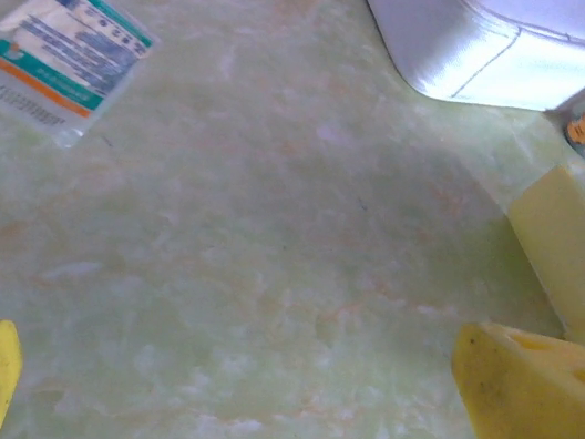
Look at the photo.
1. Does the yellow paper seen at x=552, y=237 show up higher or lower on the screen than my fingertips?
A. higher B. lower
A. higher
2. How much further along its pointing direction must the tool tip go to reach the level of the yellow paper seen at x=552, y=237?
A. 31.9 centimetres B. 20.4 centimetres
B. 20.4 centimetres
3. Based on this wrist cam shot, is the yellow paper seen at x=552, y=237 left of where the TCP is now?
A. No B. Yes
A. No
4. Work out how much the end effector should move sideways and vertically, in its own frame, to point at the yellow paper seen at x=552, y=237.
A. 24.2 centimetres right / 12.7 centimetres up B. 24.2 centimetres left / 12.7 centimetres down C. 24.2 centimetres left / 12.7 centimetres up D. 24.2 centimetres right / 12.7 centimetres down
D. 24.2 centimetres right / 12.7 centimetres down
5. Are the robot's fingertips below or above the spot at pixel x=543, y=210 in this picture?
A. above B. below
B. below
